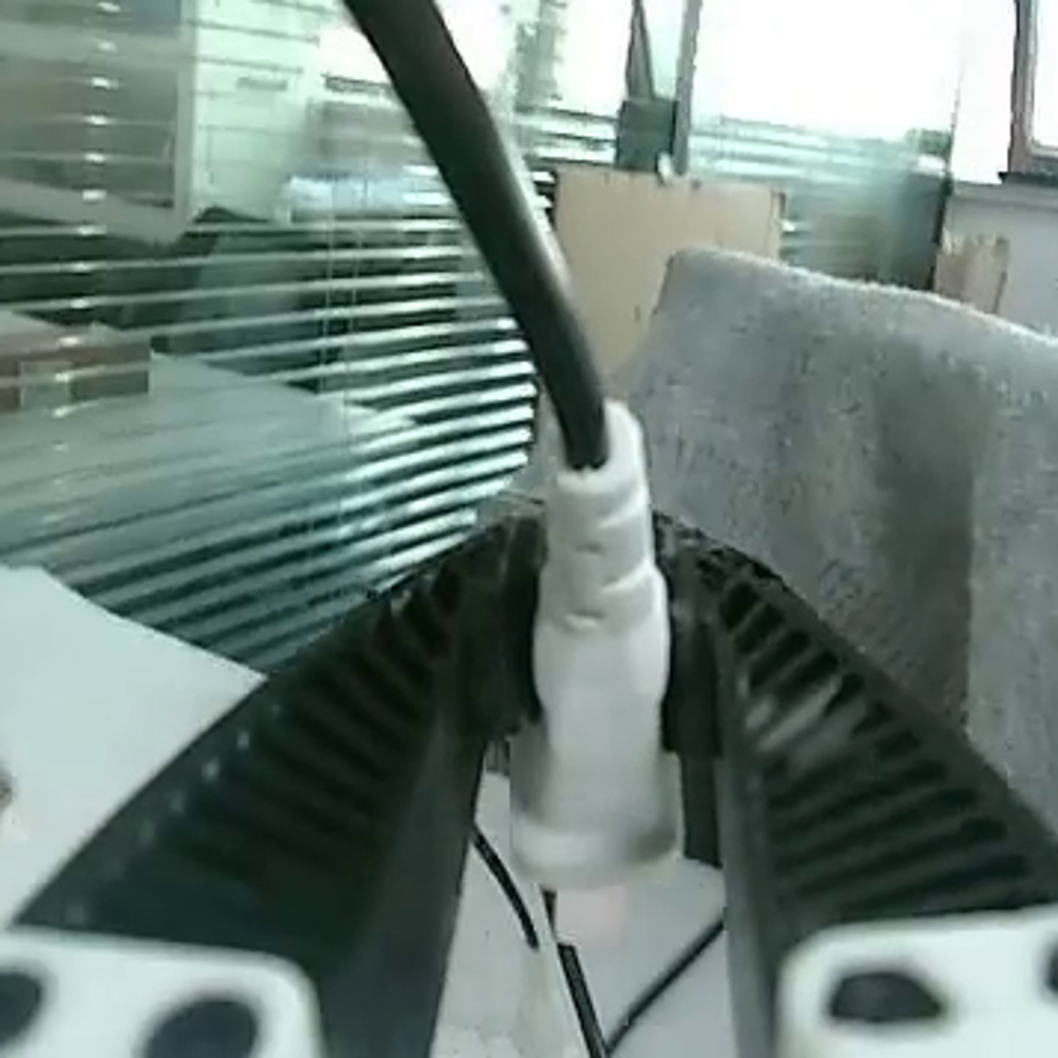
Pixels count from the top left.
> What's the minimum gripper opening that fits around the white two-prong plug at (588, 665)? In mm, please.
about 12 mm
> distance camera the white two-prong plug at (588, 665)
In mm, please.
about 116 mm
